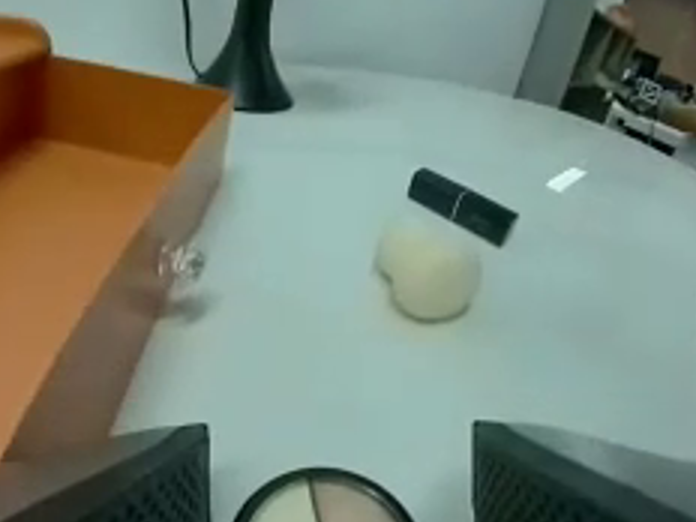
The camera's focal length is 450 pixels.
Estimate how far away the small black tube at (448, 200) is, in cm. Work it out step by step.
Actual size ≈ 7.1 cm
Edge pixels: (412, 182), (508, 231)
Size in the image = √((508 - 412)² + (231 - 182)²) = 108 px
Depth = focal length · actual size / size in the image = 450 · 7.1 / 108 = 29.6 cm
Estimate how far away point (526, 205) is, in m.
0.349
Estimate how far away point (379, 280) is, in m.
0.224
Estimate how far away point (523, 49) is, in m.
1.165
